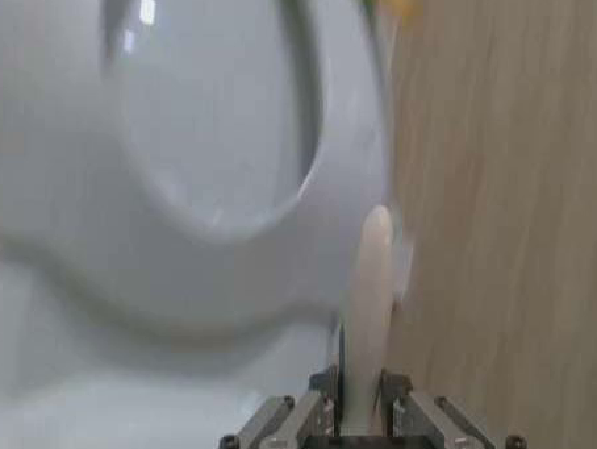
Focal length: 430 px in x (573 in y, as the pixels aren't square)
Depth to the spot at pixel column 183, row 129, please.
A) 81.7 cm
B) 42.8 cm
B
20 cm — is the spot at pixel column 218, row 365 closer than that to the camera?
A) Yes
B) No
B
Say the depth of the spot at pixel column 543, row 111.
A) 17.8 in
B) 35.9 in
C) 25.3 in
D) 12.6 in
C
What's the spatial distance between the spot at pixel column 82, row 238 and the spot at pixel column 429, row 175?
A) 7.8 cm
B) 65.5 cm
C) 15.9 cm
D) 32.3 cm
B
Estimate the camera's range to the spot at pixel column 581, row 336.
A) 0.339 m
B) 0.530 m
B
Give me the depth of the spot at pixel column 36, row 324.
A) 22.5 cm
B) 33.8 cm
B
